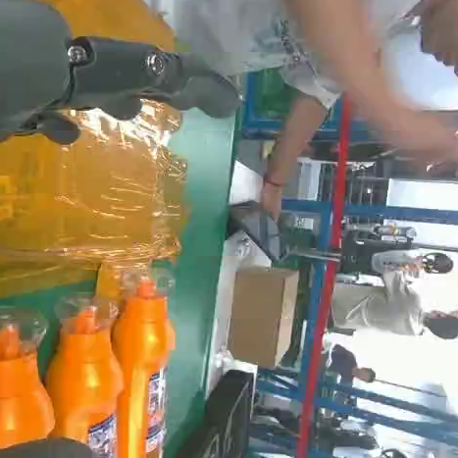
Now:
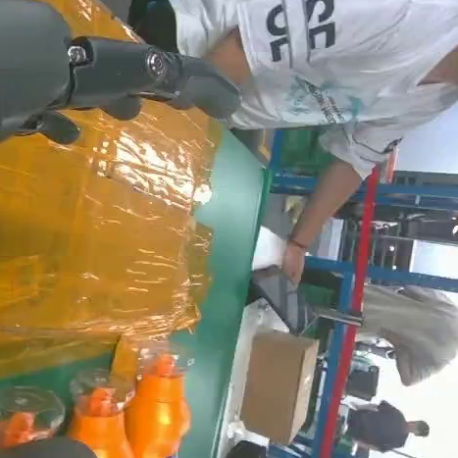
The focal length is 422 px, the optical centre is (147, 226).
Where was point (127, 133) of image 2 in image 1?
hidden
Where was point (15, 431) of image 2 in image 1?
[1, 348]
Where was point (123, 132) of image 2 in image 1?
hidden
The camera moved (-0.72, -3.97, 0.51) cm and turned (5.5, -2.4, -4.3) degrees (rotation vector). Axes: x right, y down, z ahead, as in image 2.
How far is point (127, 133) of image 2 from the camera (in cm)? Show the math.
Match in image 1: hidden, so can't triangulate
Estimated depth ≈ 42.9 cm
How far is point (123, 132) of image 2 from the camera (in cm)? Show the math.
Match in image 1: hidden, so can't triangulate
Estimated depth ≈ 41.9 cm
